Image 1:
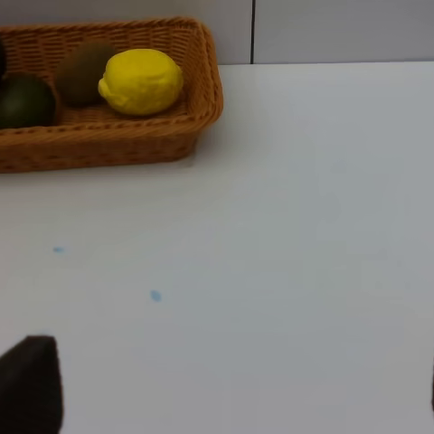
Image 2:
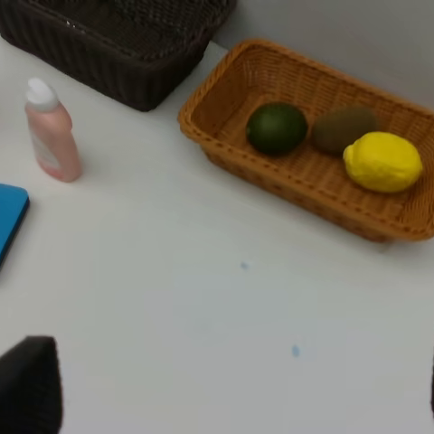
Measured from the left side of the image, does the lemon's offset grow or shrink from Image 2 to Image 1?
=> Shrink
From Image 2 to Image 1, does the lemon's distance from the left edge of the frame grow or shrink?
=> Shrink
